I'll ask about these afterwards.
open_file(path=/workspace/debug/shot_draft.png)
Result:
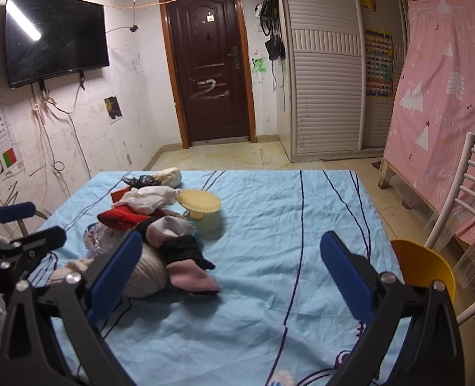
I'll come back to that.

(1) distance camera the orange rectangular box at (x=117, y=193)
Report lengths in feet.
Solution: 0.9 feet
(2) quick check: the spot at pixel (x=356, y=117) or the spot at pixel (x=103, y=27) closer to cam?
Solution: the spot at pixel (x=103, y=27)
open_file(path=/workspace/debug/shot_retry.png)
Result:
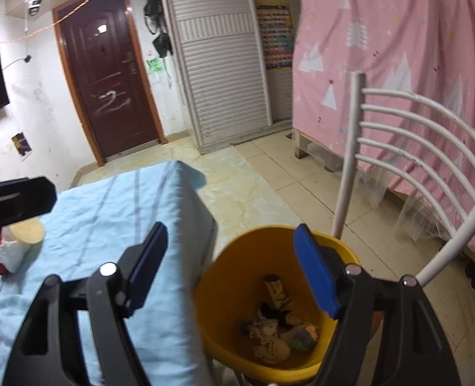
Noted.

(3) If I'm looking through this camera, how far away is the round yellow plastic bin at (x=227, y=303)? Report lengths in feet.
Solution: 1.2 feet
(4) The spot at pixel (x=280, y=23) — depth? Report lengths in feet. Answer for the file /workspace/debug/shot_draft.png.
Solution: 4.4 feet
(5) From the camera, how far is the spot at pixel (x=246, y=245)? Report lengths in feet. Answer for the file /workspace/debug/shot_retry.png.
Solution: 1.1 feet
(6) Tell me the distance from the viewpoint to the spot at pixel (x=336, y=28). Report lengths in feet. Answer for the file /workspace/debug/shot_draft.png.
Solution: 4.2 feet
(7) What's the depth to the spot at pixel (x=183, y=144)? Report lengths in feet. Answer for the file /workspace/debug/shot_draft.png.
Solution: 8.3 feet
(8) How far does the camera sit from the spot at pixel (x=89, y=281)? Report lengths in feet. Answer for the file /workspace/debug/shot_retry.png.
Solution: 0.2 feet
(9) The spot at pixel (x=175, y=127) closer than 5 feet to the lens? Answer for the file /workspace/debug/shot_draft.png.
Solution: no
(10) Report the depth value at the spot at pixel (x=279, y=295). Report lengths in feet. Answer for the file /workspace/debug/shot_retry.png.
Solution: 1.3 feet
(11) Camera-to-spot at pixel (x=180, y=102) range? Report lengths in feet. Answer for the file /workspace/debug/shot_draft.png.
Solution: 7.4 feet
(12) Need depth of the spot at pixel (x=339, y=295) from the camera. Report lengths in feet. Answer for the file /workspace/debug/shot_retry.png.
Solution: 0.2 feet
